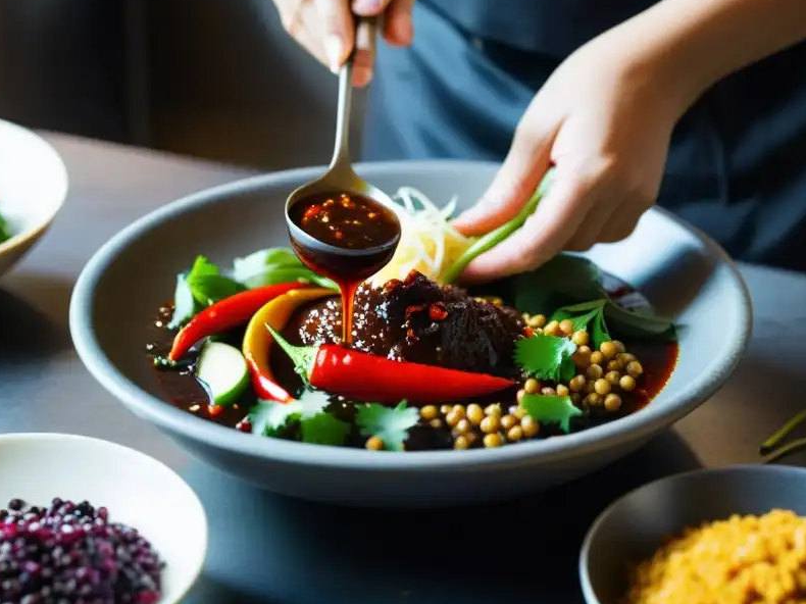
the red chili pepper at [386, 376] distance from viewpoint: 93.5cm.
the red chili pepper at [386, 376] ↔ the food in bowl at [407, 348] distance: 2.4cm.
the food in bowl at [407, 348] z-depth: 95.1cm.
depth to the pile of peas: 94.9cm.
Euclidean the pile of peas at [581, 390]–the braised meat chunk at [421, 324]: 8.5cm.
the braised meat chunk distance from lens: 95.6cm.
